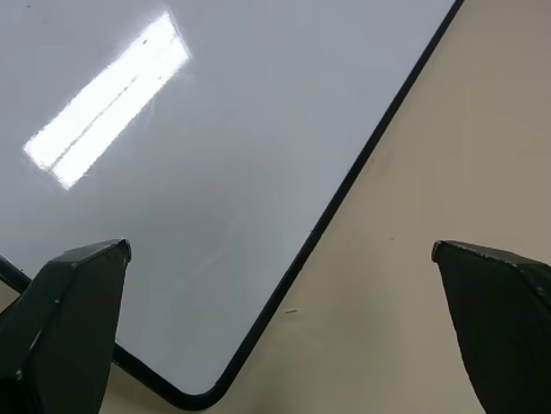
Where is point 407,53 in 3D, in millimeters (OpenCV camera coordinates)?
(64, -75, 233)

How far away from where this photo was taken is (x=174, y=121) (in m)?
0.165

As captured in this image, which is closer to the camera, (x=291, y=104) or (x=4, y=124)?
(x=4, y=124)

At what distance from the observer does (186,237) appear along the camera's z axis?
0.158 m

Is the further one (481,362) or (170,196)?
(170,196)

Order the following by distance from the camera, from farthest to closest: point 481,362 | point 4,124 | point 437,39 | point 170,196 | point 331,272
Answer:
point 437,39 > point 331,272 > point 170,196 > point 4,124 > point 481,362

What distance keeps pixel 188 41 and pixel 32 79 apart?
58mm

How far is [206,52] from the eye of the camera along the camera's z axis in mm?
178

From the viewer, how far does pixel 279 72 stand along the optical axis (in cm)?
19.3

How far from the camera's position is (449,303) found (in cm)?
10.1

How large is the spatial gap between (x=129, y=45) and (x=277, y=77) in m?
0.060

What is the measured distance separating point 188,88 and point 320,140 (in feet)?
0.194

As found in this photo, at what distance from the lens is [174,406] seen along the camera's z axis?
0.145 metres

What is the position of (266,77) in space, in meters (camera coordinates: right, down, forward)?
(-0.004, -0.052, 0.189)

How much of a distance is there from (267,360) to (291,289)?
28mm

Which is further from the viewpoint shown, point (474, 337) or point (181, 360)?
point (181, 360)

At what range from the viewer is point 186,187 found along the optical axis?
0.162 meters

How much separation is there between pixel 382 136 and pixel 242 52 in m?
0.073

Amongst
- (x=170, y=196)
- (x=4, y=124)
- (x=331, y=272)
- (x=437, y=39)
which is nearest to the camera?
(x=4, y=124)

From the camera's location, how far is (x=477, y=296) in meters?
0.089

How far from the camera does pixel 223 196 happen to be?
168 mm

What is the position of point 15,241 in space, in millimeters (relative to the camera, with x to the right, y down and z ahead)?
(-76, 10, 131)
